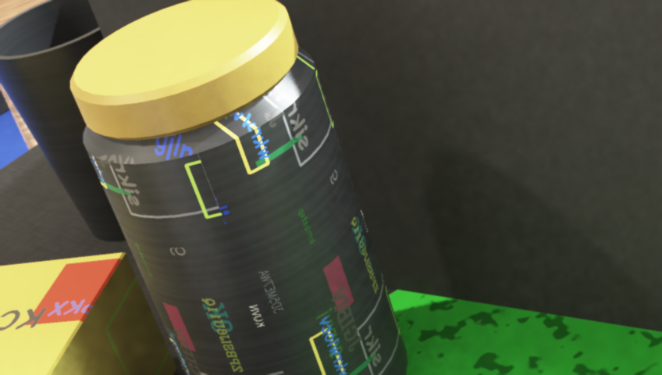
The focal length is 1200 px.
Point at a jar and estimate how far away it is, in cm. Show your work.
Location: (236, 194)
Edge pixels: (127, 242), (348, 171)
Apparent size = sqrt((348 - 127)^2 + (242 - 171)^2) = 232 px
Physical size: about 7.3 cm
Depth = focal length * physical size / apparent size = 1200 * 7.3 / 232 = 37.8 cm
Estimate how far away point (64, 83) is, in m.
0.52
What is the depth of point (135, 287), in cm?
44.5
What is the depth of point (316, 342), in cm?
37.9
